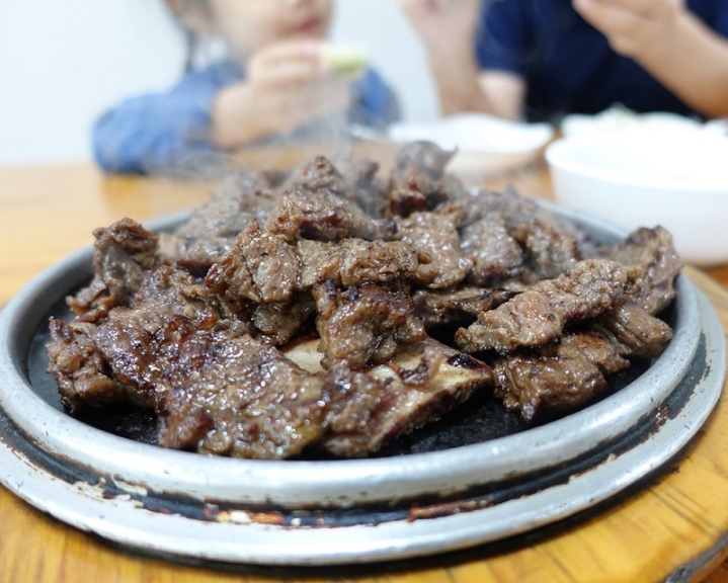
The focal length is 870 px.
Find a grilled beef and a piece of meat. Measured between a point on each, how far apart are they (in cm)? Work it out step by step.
Grilled beef: at (356, 310), depth ~ 32.6 cm
Piece of meat: at (395, 393), depth ~ 31.8 cm
Difference in the image plane ~ 3.3 cm
Depth difference = 32.6 - 31.8 = 0.8 cm
Straight-line distance = sqrt(difference in the image plane**2 + depth difference**2) = sqrt(3.3**2 + 0.8**2) = 3.4 cm
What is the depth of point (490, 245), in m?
0.366
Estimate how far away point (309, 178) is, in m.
0.368
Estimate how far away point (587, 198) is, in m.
0.447
